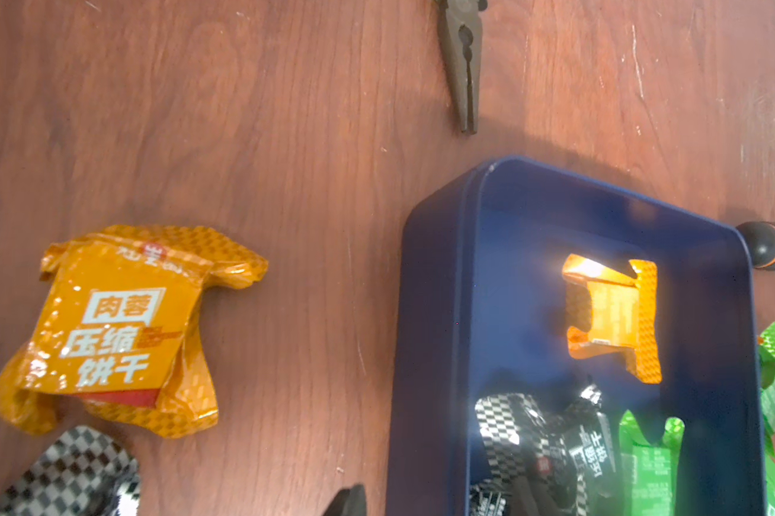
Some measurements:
Question: Along the approach axis only, how far from the fingertips to the black checkered cookie packet at (86, 473)?
Answer: 1.7cm

Question: aligned with the black checkered cookie packet at (86, 473) within 5cm?
Answer: nope

